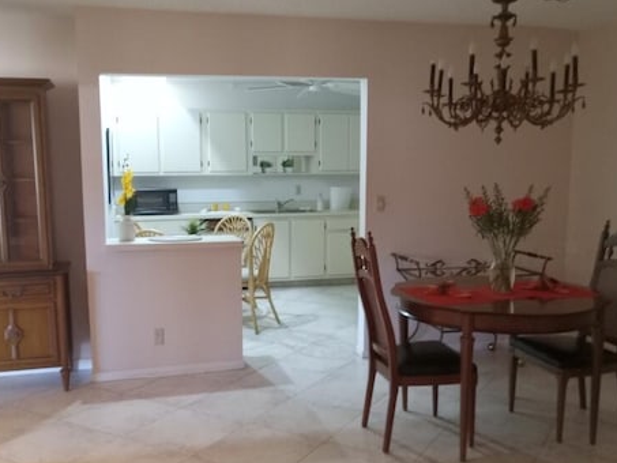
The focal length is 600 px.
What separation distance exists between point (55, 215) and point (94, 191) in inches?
20.4

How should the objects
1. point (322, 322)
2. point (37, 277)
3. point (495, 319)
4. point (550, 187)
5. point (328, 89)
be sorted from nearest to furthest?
point (495, 319), point (37, 277), point (550, 187), point (322, 322), point (328, 89)

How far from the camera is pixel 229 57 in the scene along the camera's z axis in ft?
13.3

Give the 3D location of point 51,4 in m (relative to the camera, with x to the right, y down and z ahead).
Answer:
(-1.61, -1.42, 3.77)

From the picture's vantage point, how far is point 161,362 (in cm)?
409

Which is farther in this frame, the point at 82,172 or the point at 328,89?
the point at 328,89

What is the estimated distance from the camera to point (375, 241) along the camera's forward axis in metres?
4.42

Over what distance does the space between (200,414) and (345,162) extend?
187 inches

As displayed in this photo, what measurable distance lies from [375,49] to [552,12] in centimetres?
117

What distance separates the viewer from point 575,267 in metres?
4.72

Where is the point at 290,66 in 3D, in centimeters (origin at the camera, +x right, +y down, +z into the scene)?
(-12, -113, 416)

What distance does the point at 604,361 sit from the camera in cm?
312

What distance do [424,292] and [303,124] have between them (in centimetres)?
463

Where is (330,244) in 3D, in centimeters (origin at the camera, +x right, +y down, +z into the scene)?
(26, 16, 727)

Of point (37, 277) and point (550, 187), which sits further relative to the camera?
point (550, 187)

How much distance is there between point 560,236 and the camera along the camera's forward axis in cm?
478

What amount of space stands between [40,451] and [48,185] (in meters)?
1.66

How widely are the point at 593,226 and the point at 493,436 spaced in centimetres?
214

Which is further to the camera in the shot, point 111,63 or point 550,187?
point 550,187

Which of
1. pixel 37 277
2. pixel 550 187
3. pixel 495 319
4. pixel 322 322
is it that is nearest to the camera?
pixel 495 319

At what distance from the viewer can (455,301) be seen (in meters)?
2.92

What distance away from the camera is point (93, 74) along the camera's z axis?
3.81m

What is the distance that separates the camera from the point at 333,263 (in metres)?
7.30
